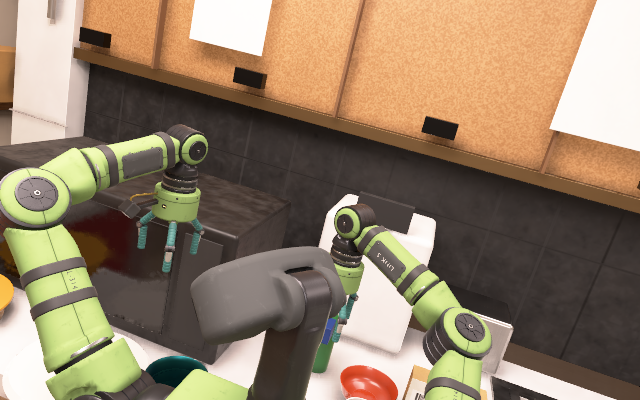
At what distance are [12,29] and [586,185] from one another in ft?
7.20

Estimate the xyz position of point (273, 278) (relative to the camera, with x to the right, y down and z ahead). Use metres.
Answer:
(-0.046, 0.078, 0.473)

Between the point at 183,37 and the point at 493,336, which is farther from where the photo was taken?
the point at 183,37

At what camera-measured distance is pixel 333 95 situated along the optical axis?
5.143 feet

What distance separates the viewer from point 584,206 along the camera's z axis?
58.81 inches

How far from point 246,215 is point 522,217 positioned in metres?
0.91

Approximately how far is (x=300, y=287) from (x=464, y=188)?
122.6 centimetres

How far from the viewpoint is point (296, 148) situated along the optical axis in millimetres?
1703

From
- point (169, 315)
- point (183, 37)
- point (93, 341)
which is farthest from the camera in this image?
point (183, 37)

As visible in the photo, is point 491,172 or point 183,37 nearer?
point 491,172

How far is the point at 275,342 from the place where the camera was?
499mm

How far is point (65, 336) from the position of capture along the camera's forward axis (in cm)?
60.0

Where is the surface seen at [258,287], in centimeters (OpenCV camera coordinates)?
(-6.0, 8.6, 46.5)

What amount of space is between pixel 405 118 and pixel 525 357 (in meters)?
1.40

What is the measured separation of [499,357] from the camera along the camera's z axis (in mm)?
1434

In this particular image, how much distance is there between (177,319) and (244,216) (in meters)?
0.30

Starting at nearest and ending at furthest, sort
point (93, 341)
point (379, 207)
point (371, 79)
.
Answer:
point (93, 341), point (379, 207), point (371, 79)

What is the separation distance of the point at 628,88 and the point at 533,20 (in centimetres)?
31.9

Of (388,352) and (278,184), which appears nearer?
(388,352)

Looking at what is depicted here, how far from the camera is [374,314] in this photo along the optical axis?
1.41 m

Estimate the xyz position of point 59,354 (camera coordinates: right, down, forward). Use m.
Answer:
(-0.324, 0.192, 0.591)

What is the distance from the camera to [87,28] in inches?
65.13

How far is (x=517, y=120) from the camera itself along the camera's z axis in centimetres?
143.7
